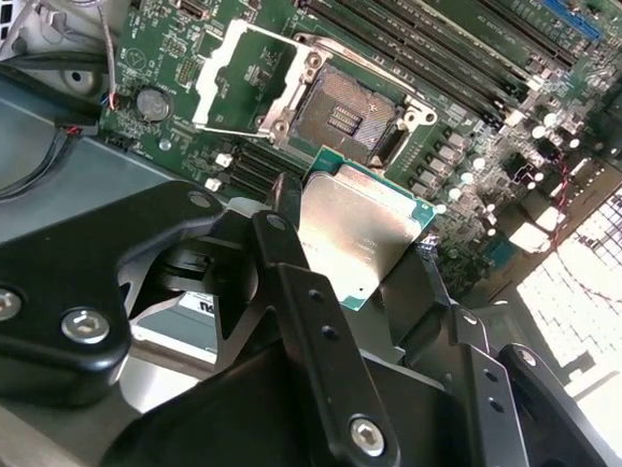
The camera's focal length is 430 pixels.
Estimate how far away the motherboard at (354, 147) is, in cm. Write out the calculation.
Physical span ≈ 31.1 cm
Edge pixels: (121, 147), (581, 147)
Span in the image = 581 - 121 = 460 px
Depth = focal length × physical span / span in the image = 430 × 31.1 / 460 = 29.1 cm
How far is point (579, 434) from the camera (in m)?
0.092
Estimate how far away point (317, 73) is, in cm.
26.0
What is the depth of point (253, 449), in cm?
6.0
